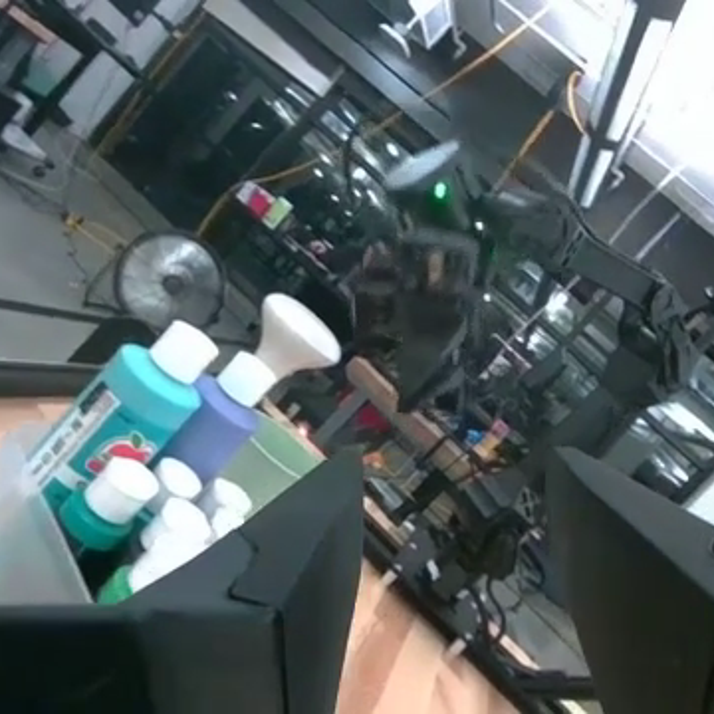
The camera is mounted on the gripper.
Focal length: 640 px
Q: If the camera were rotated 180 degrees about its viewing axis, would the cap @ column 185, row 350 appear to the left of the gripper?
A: no
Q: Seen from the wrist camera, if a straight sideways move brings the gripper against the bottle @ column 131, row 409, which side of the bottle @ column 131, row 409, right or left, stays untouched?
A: left
